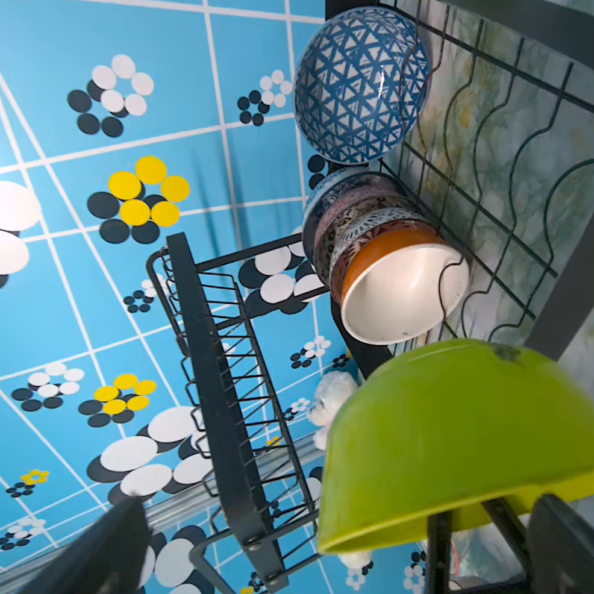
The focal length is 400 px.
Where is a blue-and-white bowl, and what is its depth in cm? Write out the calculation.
Location: (365, 71)
Opposite edges: (300, 63), (422, 106)
Apparent size = sqrt((422 - 300)^2 + (106 - 63)^2) = 129 px
Actual size ≈ 11.2 cm
Distance from the camera = focal length * actual size / apparent size = 400 * 11.2 / 129 = 34.7 cm
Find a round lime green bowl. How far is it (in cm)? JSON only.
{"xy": [470, 423], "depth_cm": 12.7}
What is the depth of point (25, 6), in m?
0.346
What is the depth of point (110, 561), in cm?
8.6
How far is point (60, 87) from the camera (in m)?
0.388
